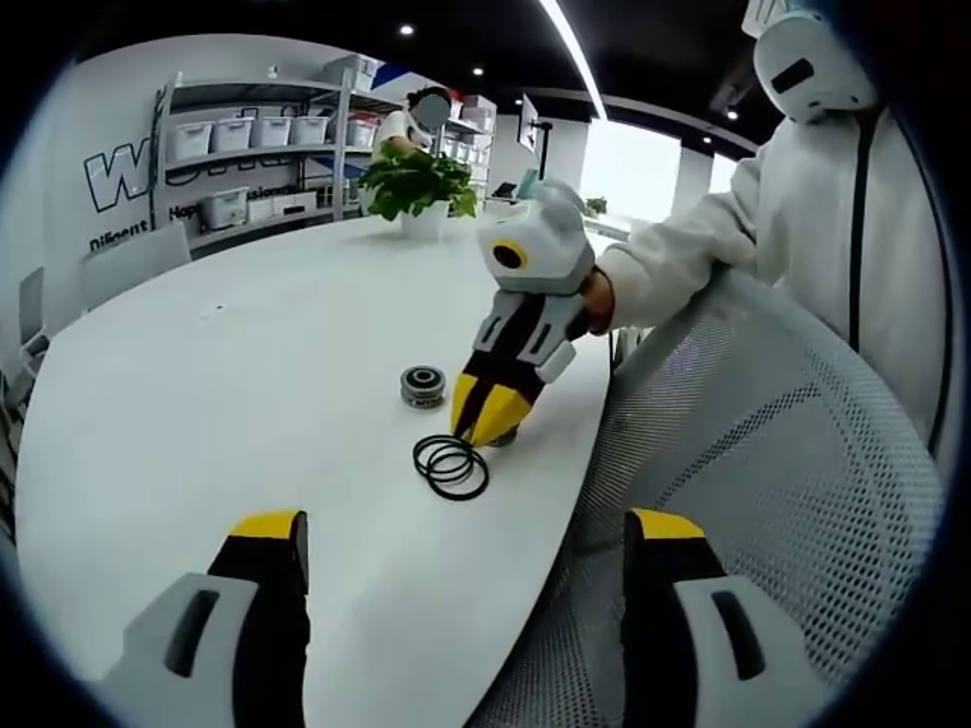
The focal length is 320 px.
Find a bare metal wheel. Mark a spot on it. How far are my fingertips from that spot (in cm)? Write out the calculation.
Where the fingertips would meet: at (491, 520), depth ≈ 11.6 cm
Bare metal wheel: at (422, 387), depth ≈ 28.4 cm
Ahead = object depth - fingertip depth = 28.4 - 11.6 = 16.8 cm
Right of the fingertips ≈ -5.7 cm
Down from the fingertips ≈ -4.4 cm
Distance = √(ahead² + right² + down²) = √(16.8² + (-5.7)² + (-4.4)²) = 18.3 cm
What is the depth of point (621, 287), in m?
0.26
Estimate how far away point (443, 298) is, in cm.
52.3
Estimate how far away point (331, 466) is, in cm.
21.8
